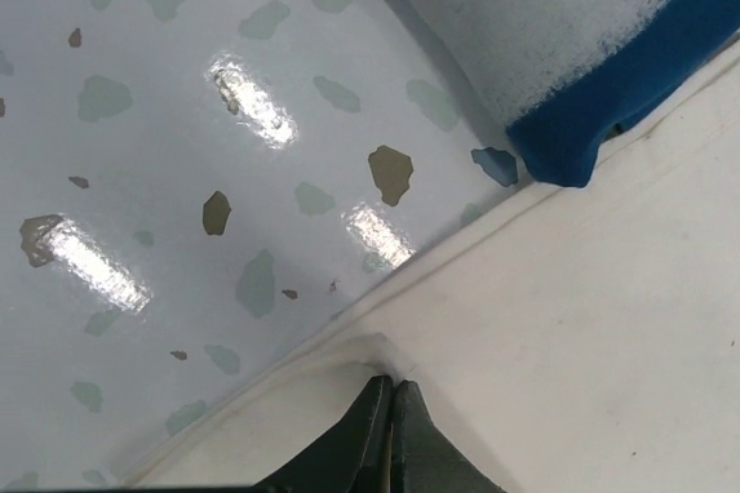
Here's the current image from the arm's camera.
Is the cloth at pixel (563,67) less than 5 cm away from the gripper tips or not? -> nope
